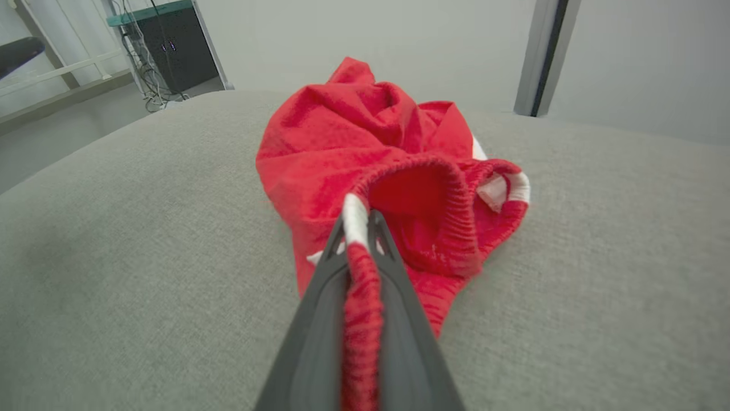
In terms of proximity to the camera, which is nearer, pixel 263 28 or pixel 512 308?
pixel 512 308

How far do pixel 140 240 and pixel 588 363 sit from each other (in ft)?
0.988

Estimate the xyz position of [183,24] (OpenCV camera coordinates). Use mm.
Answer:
(-1110, -1090, 1660)

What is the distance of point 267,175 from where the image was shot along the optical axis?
146 mm

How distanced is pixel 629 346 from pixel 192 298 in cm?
23.5

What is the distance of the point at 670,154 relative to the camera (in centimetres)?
23.4

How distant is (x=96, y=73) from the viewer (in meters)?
2.006

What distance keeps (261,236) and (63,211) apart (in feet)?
0.815

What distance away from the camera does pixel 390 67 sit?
2.160ft

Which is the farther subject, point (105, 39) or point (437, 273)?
point (105, 39)

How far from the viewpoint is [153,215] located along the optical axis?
240mm

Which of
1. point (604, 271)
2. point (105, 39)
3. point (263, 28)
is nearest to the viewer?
point (604, 271)

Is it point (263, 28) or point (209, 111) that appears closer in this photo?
point (209, 111)

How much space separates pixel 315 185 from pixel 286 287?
0.079 metres

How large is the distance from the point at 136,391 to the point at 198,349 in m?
0.035

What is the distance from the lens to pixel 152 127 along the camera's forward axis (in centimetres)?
42.5

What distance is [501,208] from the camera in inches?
6.35

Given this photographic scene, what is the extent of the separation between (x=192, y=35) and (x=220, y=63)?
1.075 meters

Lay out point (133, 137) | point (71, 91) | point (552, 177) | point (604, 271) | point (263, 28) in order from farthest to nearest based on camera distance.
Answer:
point (71, 91), point (263, 28), point (133, 137), point (552, 177), point (604, 271)

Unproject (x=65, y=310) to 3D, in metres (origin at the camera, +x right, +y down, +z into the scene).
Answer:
(-0.207, 0.075, 0.181)

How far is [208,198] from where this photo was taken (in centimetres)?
24.5

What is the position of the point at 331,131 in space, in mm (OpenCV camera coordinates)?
(-18, -38, 149)

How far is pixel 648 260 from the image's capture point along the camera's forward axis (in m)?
0.150
